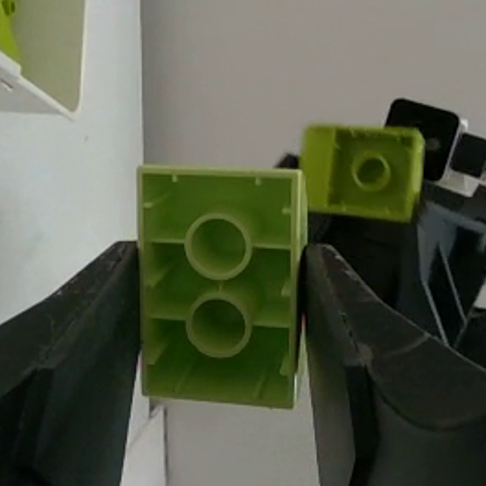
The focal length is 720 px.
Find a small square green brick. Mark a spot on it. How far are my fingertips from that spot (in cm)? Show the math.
Where the fingertips would meet: at (233, 256), depth ≈ 14.9 cm
Small square green brick: at (223, 232), depth ≈ 14.0 cm
Forward = object depth - fingertip depth = 14.0 - 14.9 = -0.9 cm
Right of the fingertips ≈ -0.2 cm
Down from the fingertips ≈ -0.6 cm
Total distance = √(forward² + right² + down²) = √((-0.9)² + (-0.2)² + (-0.6)²) = 1.1 cm
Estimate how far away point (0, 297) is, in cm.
43.6
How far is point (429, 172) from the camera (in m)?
0.40
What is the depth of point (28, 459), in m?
0.07
